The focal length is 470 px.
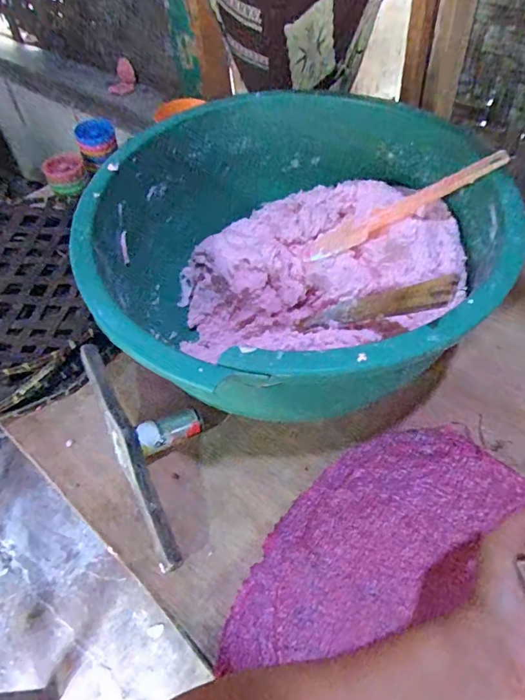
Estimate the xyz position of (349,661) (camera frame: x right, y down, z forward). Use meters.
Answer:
(0.058, 0.208, 0.311)

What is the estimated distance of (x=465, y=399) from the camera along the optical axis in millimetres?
541

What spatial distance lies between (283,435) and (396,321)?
0.601ft

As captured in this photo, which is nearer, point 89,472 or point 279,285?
point 89,472

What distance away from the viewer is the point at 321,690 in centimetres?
30.2

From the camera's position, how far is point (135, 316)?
1.732 feet

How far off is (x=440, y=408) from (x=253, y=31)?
67.0 cm

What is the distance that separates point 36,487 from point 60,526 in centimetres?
14.3

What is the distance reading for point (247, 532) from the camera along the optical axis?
468 mm

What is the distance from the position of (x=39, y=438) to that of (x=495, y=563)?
0.480 meters

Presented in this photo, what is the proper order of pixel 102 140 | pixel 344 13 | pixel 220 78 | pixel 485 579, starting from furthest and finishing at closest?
pixel 220 78 > pixel 102 140 > pixel 344 13 > pixel 485 579

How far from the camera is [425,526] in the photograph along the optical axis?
0.458 metres

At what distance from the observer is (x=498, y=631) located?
28.3cm

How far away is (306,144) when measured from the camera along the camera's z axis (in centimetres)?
65.3

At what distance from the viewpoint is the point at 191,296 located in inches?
24.93

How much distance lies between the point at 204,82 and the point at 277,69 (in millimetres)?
264

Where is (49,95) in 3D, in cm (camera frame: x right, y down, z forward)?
(-75.5, -90.6, 165.3)

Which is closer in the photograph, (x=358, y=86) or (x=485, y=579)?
(x=485, y=579)

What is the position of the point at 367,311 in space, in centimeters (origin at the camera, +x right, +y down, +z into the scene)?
(9.8, -3.7, 43.6)

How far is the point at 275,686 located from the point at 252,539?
0.158 m

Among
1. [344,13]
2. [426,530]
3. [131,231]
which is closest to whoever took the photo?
[426,530]

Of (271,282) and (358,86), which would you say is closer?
(271,282)

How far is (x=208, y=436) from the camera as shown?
1.756ft
